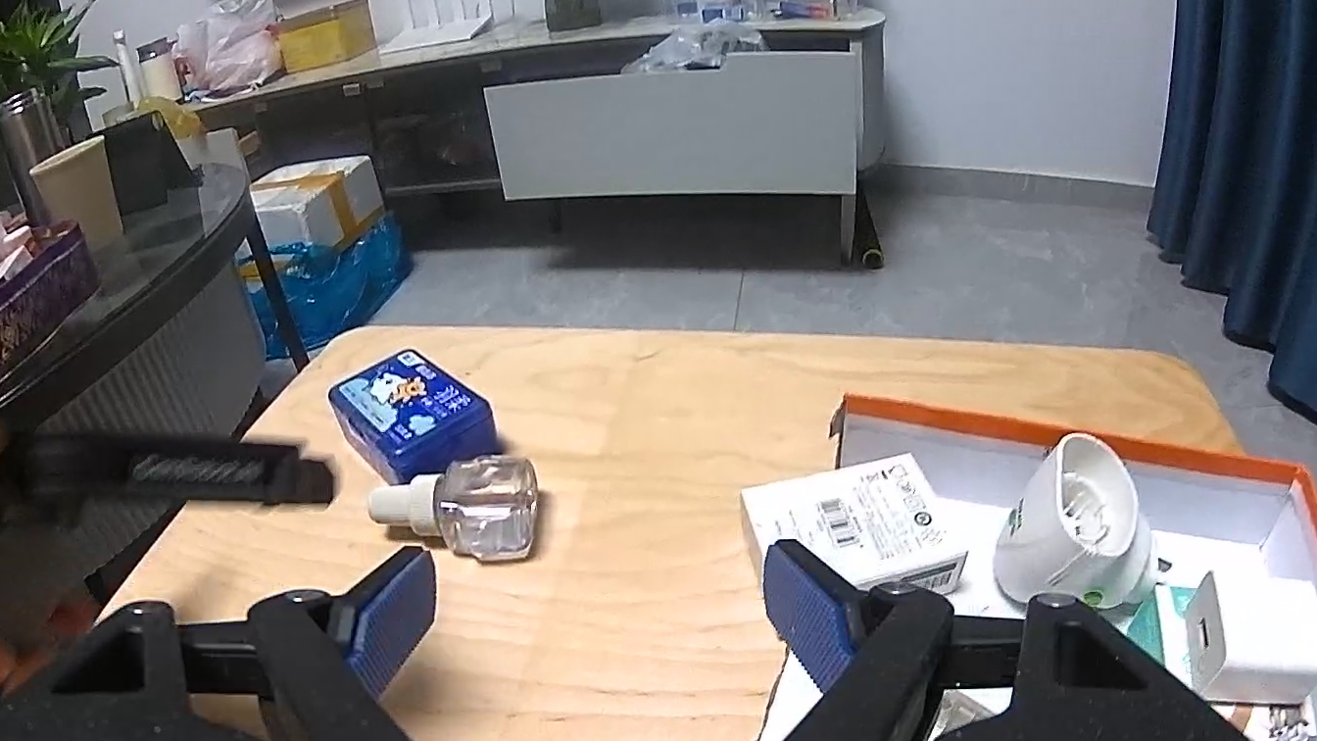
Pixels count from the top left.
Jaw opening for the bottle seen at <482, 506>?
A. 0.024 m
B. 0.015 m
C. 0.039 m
C
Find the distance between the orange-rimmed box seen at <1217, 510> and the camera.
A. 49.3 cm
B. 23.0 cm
B
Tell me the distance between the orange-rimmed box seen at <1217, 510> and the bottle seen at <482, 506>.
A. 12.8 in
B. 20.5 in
A
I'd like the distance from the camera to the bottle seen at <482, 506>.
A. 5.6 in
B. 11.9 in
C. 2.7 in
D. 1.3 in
B
